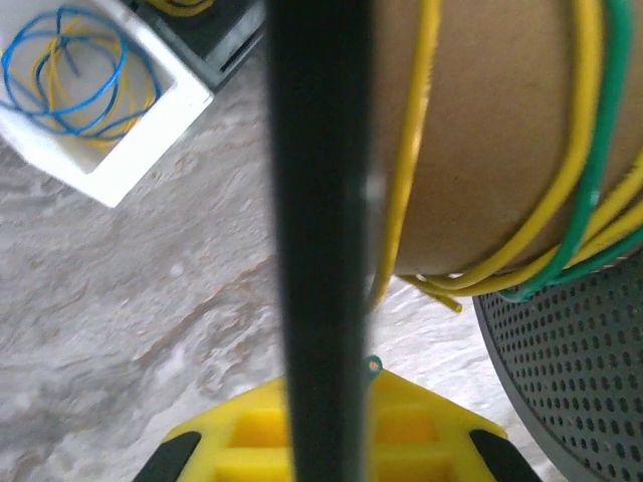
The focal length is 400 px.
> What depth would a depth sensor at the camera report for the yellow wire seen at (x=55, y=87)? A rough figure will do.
13 in
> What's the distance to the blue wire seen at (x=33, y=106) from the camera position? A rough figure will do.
12 in
